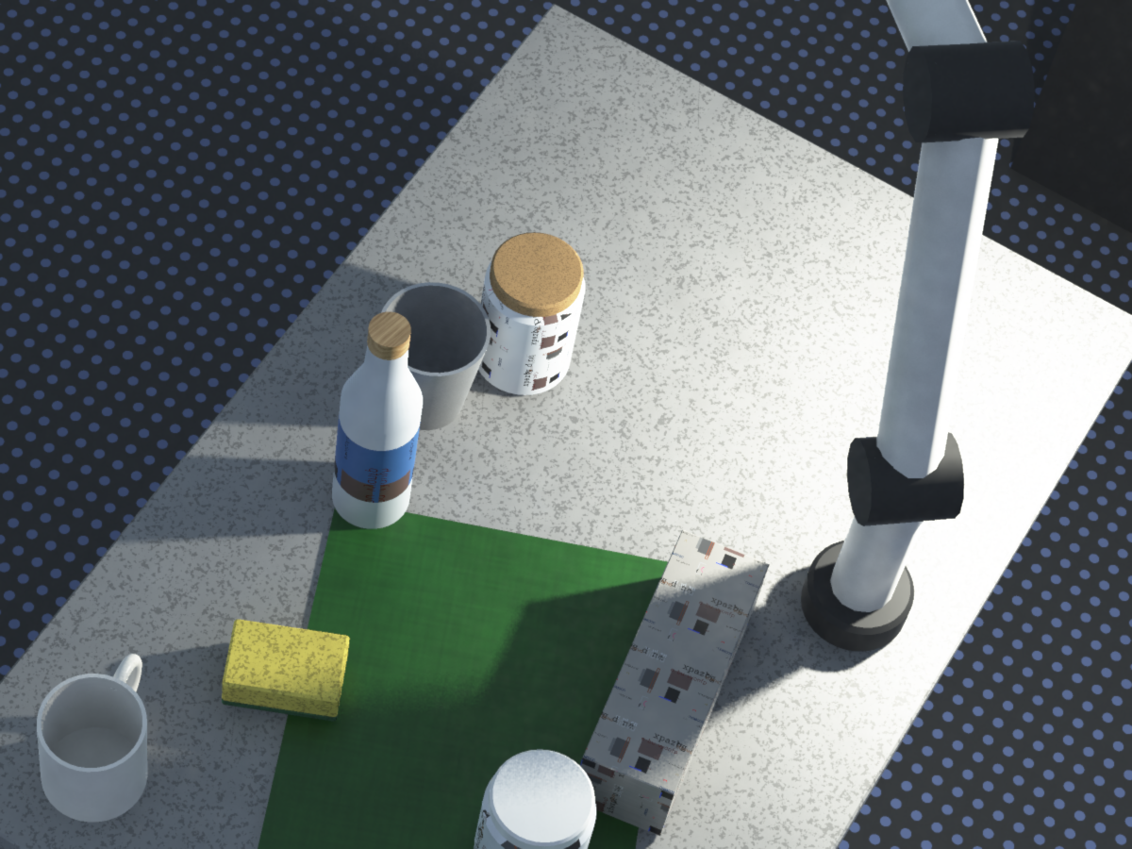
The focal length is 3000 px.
### Estimate how far from the lens the bottle @ column 377, row 429 is.
Around 2.18 m.

### What distance is the point at column 39, row 563 from the camera at?
Around 3.08 m.

### Work out how far the jar @ column 537, row 805 is from the mug @ column 94, row 743.
Around 0.34 m.

### Measure how far the bottle @ column 377, row 429 and the point at column 819, row 608 are from each other.
Around 0.37 m.

